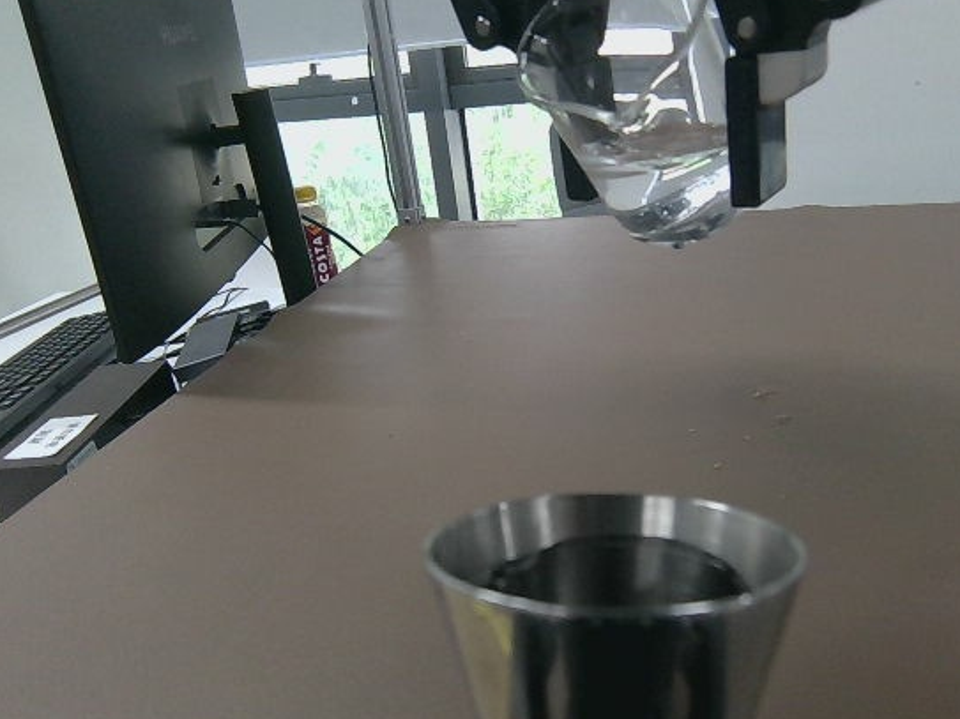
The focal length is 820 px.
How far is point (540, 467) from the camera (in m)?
0.57
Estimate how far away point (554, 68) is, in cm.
23.8
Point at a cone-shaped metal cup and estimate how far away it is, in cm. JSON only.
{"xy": [619, 620], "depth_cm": 8.4}
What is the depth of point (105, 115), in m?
0.71
